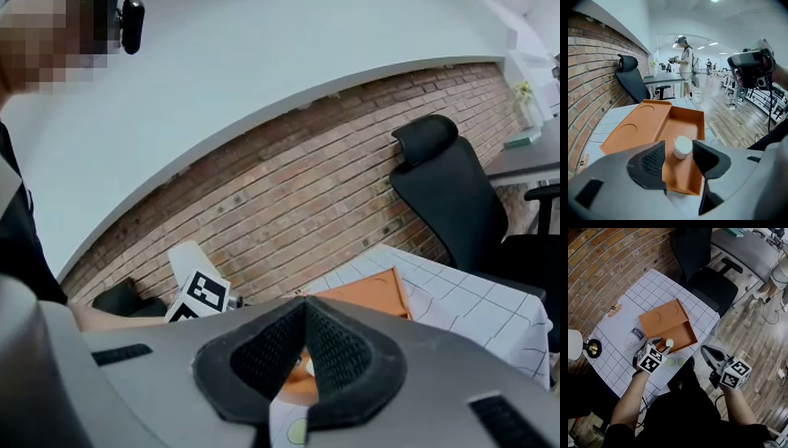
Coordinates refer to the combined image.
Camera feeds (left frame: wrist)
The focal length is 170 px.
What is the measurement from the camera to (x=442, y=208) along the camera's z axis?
19.43 inches

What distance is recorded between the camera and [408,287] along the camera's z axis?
1.123 feet

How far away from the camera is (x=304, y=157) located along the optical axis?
2.274 ft

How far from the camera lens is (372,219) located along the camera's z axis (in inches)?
26.74

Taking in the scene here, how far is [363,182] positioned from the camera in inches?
26.53

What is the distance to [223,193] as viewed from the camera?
0.74 meters

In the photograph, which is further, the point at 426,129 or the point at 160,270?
the point at 160,270

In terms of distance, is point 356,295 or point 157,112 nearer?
point 356,295

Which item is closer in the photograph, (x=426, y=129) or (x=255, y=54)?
(x=426, y=129)

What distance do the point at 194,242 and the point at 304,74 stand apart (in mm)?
773

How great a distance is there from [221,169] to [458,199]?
1010 mm

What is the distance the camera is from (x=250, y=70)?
55.9 cm

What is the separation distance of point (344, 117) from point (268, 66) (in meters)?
0.40

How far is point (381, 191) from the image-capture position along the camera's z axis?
667 millimetres

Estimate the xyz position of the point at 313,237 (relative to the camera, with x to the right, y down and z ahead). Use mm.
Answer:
(137, 56, 709)

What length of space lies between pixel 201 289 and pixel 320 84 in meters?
0.74

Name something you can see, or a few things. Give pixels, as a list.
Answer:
- black office chair [477,219]

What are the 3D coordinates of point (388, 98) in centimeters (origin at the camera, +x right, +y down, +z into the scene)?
(52.0, -62.0, 63.0)
